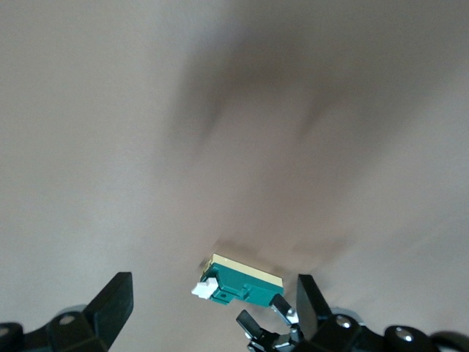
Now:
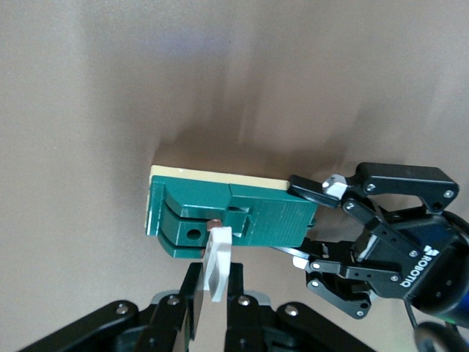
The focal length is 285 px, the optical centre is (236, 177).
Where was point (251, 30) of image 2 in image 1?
[280, 223]
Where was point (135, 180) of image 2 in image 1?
[203, 255]
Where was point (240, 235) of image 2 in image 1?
[241, 295]
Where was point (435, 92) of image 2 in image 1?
[361, 263]
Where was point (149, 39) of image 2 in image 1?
[235, 215]
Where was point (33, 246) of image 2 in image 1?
[145, 264]
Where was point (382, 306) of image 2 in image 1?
hidden
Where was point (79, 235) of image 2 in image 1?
[167, 266]
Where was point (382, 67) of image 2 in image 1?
[337, 248]
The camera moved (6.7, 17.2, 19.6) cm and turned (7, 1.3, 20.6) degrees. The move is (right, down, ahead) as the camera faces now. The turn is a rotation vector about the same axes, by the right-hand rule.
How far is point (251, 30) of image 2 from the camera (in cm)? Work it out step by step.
In image 1: (280, 223)
Lens distortion: small
With the camera's turn undone = (280, 223) rotated by (-7, -1.3, -20.6) degrees = (294, 241)
Shift in y = 241 − 30 = 211 px
Pixels from centre = 241 − 177 = 64 px
Depth = (focal length × move down − pixels from centre × move ahead) / shift = (285 × 17.2 − 64 × 19.6) / 211 = (4902 − 1254.4) / 211 = 3647.6 / 211 = 17.3 cm
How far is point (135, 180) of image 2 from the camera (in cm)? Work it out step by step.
In image 1: (203, 255)
Lens distortion: small
With the camera's turn undone = (203, 255) rotated by (-7, -1.3, -20.6) degrees = (232, 302)
Shift in y = 302 − 180 = 122 px
Pixels from centre = 302 − 177 = 125 px
Depth = (focal length × move down − pixels from centre × move ahead) / shift = (285 × 17.2 − 125 × 19.6) / 122 = (4902 − 2450) / 122 = 2452 / 122 = 20.1 cm
